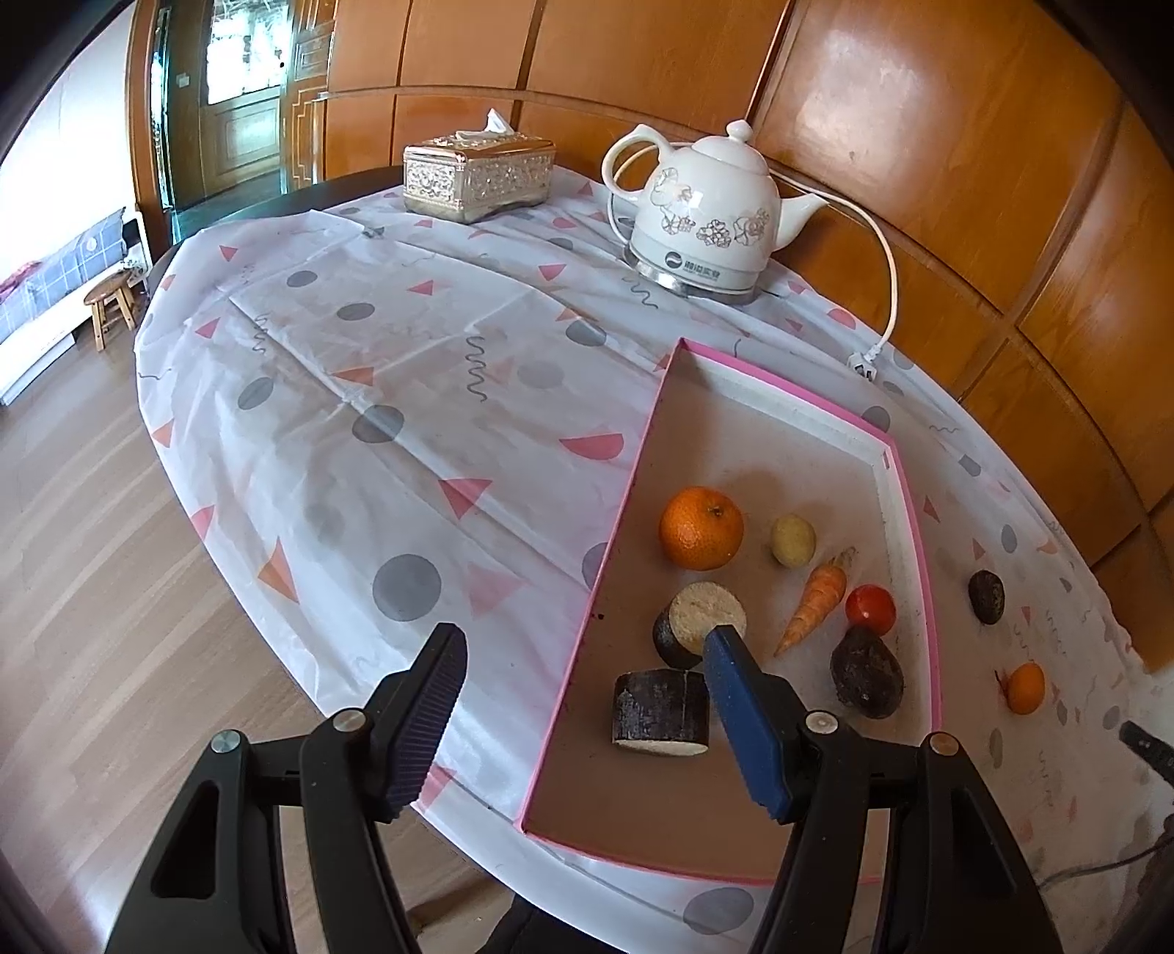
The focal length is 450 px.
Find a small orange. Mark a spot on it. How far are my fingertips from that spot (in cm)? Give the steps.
Where the fingertips would meet: pixel (583, 628), depth ≈ 13.1 cm
Small orange: pixel (698, 521), depth ≈ 19.0 cm
Forward = object depth - fingertip depth = 19.0 - 13.1 = 5.9 cm
Right of the fingertips ≈ 5.0 cm
Down from the fingertips ≈ -3.0 cm
Straight-line distance = sqrt(forward^2 + right^2 + down^2) = sqrt(5.9^2 + 5.0^2 + (-3.0)^2) = 8.3 cm
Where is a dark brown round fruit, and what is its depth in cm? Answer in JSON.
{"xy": [866, 674], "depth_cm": 16.5}
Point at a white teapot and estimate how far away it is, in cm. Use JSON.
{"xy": [711, 213], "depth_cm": 33.9}
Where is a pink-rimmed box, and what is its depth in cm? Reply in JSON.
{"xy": [735, 428], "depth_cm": 28.5}
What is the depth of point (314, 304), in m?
0.294
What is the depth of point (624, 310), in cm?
34.8
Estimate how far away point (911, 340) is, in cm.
41.1
